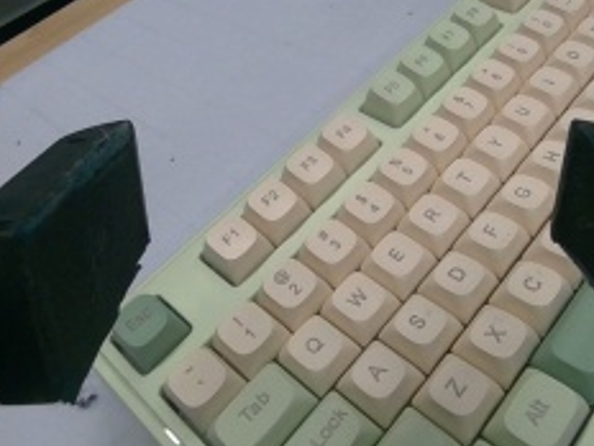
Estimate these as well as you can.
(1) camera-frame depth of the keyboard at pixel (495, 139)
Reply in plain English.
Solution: 19.0 cm or so.
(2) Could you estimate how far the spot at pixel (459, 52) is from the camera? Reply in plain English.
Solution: Roughly 21.8 cm.
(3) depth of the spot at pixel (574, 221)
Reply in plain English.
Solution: The camera is 9.4 cm from the spot at pixel (574, 221).
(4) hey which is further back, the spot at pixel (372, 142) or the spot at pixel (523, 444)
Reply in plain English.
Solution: Probably the spot at pixel (372, 142).
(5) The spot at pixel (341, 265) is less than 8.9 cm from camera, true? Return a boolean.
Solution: false
